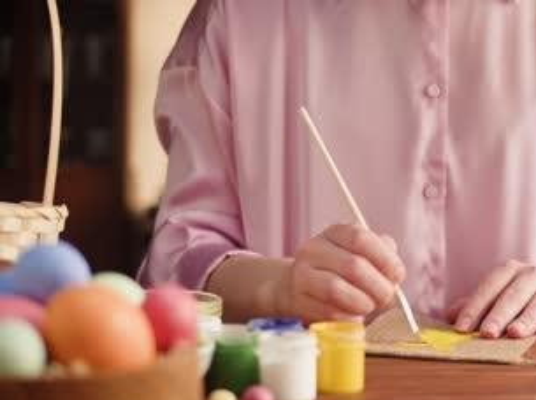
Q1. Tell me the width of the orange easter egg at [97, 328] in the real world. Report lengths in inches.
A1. I'd put it at 1.5 inches.

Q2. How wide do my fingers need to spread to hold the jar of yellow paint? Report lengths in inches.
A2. I'd put it at 1.1 inches.

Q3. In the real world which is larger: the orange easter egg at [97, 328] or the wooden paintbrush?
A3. The wooden paintbrush, at its longest.

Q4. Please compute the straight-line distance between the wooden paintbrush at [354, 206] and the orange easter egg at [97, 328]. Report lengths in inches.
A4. 13.8 inches or so.

